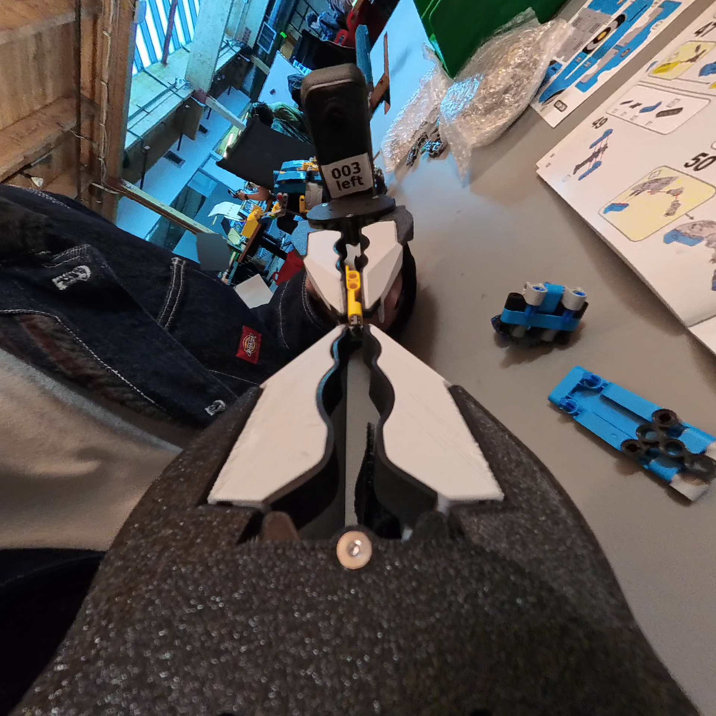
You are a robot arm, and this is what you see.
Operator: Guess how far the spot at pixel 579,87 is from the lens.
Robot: Roughly 0.241 metres.
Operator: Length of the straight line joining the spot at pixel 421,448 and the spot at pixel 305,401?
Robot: Roughly 0.036 metres.
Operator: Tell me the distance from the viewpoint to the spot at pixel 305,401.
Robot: Roughly 0.089 metres.
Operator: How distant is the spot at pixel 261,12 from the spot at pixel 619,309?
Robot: Roughly 7.116 metres.
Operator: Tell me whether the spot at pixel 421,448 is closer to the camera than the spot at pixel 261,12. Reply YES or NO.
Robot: YES.
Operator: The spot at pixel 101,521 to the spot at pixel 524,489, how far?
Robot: Roughly 0.304 metres.
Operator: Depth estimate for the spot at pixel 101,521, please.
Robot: Roughly 0.232 metres.
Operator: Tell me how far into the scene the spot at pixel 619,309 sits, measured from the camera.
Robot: Roughly 0.157 metres.
